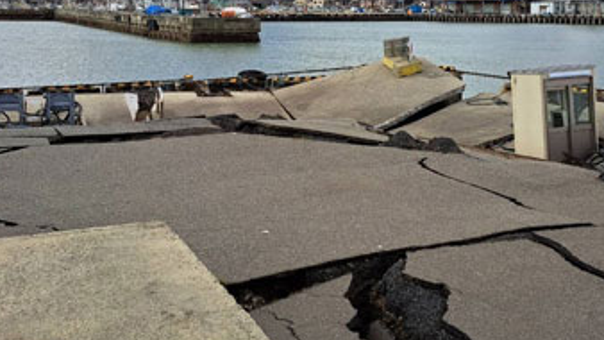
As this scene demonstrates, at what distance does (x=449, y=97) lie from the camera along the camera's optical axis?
13.7 m

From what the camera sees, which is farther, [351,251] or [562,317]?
[351,251]

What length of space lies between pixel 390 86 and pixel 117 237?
36.2 ft

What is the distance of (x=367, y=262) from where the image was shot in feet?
12.2

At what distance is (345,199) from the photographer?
4.84m

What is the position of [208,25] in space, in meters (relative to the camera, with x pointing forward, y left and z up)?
(75.30, 9.73, 15.05)

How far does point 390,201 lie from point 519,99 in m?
5.23

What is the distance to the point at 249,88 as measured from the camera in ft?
54.1

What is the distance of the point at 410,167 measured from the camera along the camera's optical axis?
5861mm

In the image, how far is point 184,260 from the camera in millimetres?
3302

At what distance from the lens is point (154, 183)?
5.30 meters

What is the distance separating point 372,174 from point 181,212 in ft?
5.36

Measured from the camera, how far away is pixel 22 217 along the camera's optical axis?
4.51 meters

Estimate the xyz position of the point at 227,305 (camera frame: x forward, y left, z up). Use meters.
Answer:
(2.81, 0.28, -0.51)

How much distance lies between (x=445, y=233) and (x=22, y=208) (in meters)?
2.63

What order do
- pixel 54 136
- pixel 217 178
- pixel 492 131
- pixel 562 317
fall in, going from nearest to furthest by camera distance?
pixel 562 317 < pixel 217 178 < pixel 54 136 < pixel 492 131

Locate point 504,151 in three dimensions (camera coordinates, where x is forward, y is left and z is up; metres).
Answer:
(9.92, -2.87, 0.26)

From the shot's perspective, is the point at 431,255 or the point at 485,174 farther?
the point at 485,174

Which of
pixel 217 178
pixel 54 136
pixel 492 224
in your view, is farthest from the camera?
pixel 54 136

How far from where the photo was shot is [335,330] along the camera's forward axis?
3.10m

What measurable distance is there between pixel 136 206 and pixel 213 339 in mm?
2325

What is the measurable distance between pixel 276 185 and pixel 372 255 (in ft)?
5.25
